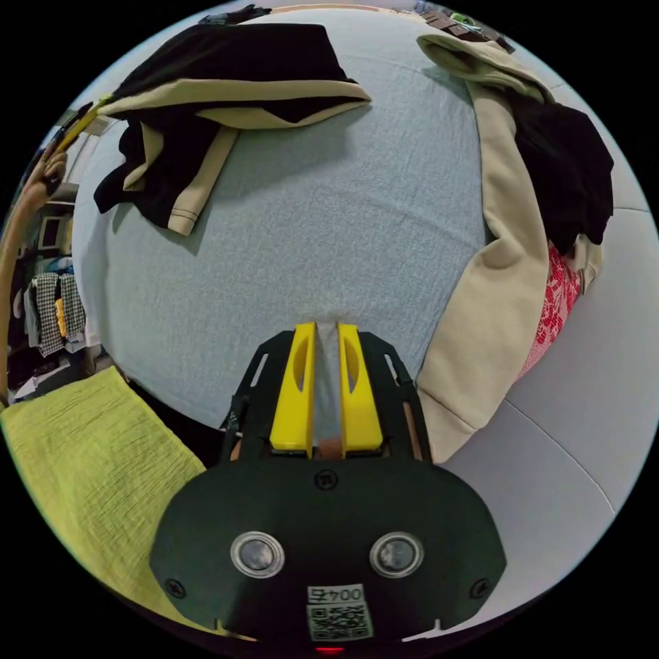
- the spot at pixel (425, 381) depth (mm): 142
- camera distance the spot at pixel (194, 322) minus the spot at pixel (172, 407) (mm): -26
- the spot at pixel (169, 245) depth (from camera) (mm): 129
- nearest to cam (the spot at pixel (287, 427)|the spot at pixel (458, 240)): spot at pixel (287, 427)
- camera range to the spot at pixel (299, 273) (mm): 138
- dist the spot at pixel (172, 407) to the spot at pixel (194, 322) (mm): 123
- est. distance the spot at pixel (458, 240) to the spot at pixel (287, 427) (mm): 180
